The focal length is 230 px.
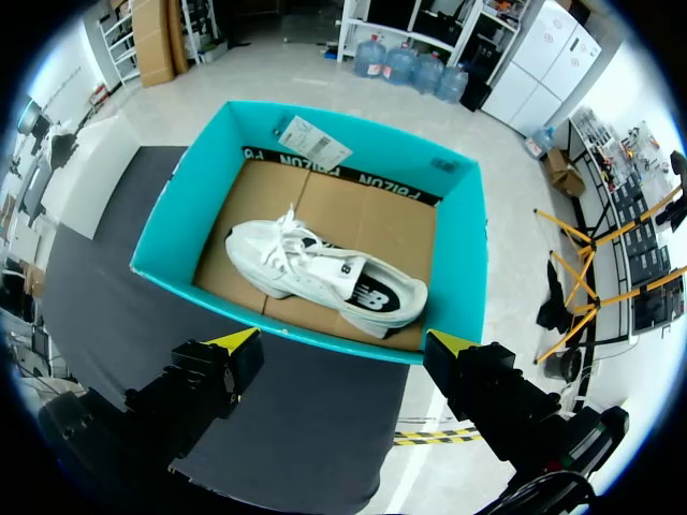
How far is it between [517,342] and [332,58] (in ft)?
10.572

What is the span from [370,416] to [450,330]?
7.47 inches

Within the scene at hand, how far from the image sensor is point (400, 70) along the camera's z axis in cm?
161.5

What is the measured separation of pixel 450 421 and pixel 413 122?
2.170 m

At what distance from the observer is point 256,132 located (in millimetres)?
330

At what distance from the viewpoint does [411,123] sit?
5.256 feet

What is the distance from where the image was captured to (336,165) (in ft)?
1.238

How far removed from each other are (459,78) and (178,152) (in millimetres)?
2309

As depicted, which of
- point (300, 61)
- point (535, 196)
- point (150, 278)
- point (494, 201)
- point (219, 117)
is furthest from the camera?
point (300, 61)

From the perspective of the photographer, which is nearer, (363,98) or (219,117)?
(219,117)

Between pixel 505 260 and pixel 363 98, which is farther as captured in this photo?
pixel 363 98

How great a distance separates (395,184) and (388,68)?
2.124 metres

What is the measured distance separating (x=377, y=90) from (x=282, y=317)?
2173mm

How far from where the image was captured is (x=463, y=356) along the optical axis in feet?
0.228

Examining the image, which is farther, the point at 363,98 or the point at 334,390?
the point at 363,98

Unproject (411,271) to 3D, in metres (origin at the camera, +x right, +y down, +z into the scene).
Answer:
(0.111, 0.031, 0.369)

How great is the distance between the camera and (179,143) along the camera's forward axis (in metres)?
1.319

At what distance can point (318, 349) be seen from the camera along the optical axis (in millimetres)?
320

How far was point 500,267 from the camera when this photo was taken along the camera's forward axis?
4.165 ft

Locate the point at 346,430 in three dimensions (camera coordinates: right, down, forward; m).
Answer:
(0.001, 0.283, 0.282)

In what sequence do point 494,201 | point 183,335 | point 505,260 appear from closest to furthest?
1. point 183,335
2. point 505,260
3. point 494,201

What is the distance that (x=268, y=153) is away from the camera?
38.3 centimetres

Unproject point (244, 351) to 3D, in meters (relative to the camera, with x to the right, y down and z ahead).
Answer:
(-0.043, 0.042, 0.084)
